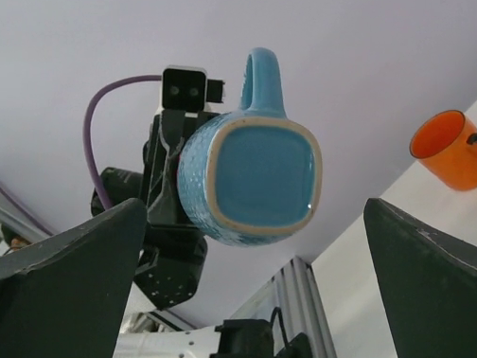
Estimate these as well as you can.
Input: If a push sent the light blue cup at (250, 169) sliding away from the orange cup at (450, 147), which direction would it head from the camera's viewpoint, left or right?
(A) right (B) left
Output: B
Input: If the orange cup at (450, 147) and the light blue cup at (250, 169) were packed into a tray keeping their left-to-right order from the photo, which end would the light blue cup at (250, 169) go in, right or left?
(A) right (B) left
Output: B
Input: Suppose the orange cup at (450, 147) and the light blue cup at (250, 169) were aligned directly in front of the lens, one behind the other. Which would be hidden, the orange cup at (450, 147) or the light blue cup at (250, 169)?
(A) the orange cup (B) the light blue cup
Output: A
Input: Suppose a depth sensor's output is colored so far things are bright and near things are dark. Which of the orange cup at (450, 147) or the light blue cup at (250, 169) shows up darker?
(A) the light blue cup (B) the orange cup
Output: A
